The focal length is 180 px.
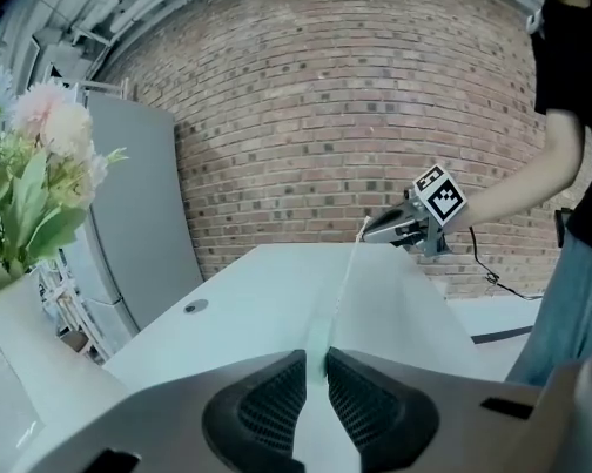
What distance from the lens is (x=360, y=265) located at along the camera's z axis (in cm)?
49.8

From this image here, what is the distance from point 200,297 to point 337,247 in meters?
0.499

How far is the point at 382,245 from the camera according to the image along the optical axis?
65.4 centimetres

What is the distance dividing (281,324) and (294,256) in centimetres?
34.3

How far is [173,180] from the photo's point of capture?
86.6 centimetres

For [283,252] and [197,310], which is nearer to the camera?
[197,310]

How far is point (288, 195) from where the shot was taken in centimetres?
85.9

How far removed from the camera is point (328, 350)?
9.8 cm

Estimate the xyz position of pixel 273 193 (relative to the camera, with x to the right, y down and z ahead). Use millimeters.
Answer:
(-113, -214, 874)

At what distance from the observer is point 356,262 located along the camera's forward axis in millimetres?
521

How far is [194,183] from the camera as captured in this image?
3.165 feet

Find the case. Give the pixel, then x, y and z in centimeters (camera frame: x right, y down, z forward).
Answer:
(316, 345), at (1.2, 7.1, 10.1)

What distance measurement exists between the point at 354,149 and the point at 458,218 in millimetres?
599

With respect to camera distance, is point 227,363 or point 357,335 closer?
point 227,363

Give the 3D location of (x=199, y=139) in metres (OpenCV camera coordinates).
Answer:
(-0.533, -0.544, 0.888)

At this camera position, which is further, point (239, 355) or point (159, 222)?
point (159, 222)

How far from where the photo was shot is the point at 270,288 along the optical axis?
421 mm

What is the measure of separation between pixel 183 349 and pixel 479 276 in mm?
1323
